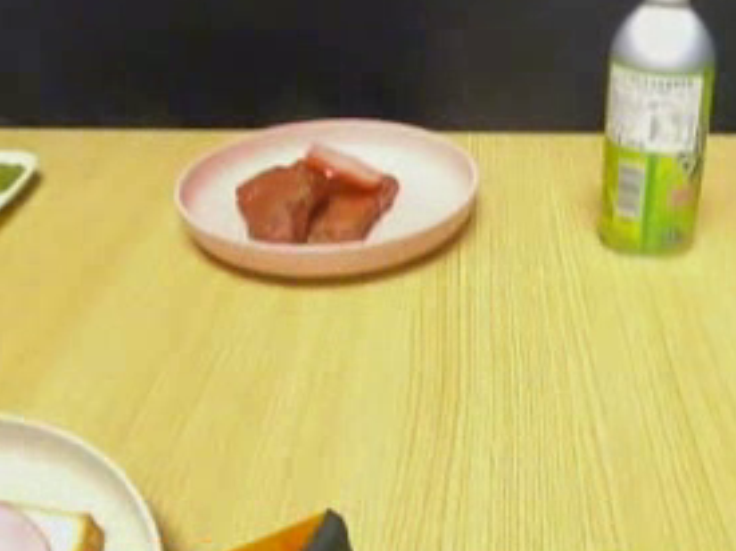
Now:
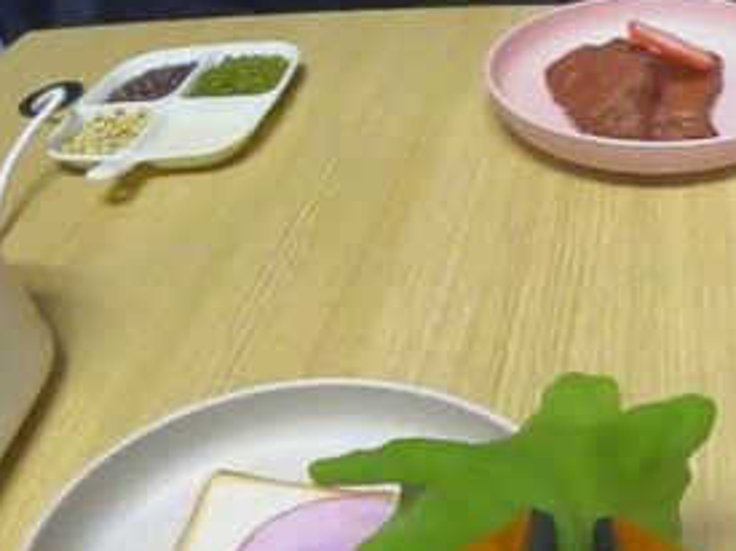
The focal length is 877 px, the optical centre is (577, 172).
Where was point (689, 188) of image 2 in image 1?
[333, 289]
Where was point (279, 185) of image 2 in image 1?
out of view
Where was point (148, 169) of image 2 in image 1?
out of view
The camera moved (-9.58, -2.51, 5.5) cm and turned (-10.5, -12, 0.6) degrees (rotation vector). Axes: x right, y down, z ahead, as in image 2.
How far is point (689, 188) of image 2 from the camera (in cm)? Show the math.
Same point in image 1: (333, 289)
Lens distortion: too large to triangulate
Estimated depth ~ 46.0 cm
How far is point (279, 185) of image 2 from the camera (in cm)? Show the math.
Same point in image 1: out of view, so can't triangulate
Estimated depth ~ 48.0 cm
